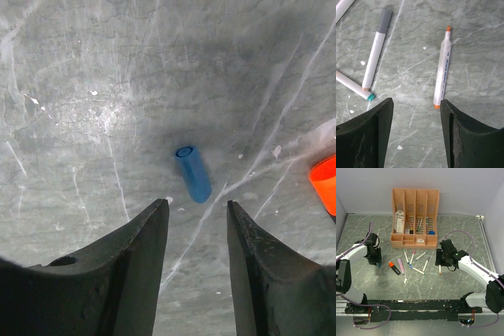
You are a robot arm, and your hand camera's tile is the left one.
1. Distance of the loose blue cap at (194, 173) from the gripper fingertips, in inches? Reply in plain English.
0.7 inches from the fingertips.
